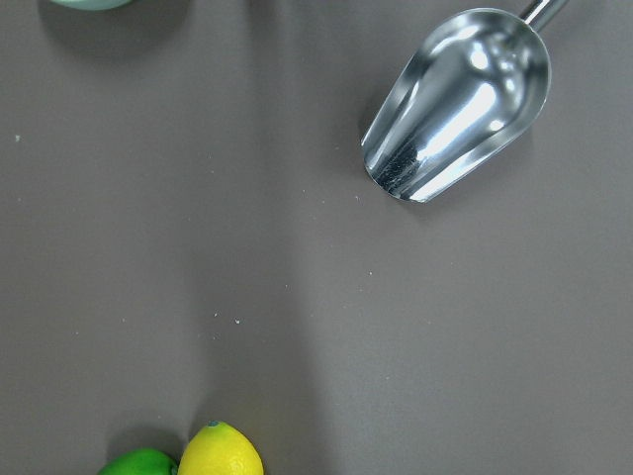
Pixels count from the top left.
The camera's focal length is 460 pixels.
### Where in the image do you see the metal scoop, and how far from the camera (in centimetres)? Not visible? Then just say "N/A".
(460,99), 34.3 centimetres

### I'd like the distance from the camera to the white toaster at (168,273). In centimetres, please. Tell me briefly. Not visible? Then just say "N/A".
N/A

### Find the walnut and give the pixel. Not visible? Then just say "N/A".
N/A

